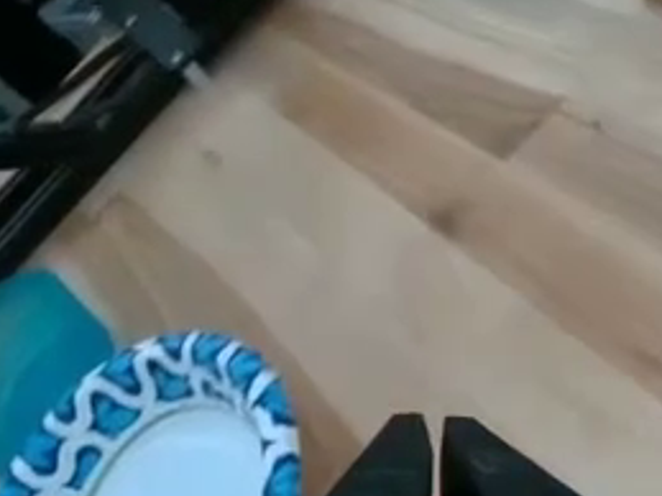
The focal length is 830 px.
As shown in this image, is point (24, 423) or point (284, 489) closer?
point (284, 489)

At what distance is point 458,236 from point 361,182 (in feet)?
0.262

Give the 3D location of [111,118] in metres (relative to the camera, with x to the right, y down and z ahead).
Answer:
(-0.157, -0.091, 0.607)

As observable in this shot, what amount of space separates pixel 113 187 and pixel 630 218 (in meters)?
0.386

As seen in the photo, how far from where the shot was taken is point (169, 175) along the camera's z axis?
56.0cm

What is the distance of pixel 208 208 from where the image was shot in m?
0.511

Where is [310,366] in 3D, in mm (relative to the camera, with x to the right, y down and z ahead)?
(-9, 56, 384)

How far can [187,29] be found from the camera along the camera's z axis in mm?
601

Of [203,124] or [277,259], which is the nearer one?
[277,259]

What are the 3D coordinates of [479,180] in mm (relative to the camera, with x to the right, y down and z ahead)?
(69, -31, 387)

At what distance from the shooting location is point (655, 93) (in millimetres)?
354

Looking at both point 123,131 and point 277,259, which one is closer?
point 277,259

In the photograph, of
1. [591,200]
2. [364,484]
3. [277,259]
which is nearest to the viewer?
[364,484]

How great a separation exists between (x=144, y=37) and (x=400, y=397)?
0.384 m

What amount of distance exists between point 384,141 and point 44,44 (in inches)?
24.87

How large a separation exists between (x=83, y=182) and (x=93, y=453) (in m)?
0.263

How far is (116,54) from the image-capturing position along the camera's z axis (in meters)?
0.718

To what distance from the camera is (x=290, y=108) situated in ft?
1.700

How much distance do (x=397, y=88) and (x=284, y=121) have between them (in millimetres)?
82

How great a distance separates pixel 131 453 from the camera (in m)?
0.411

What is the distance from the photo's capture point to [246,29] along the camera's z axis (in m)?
0.611

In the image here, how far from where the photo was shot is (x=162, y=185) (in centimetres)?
55.8

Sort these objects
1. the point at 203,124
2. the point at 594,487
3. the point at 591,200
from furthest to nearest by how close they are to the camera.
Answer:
1. the point at 203,124
2. the point at 591,200
3. the point at 594,487
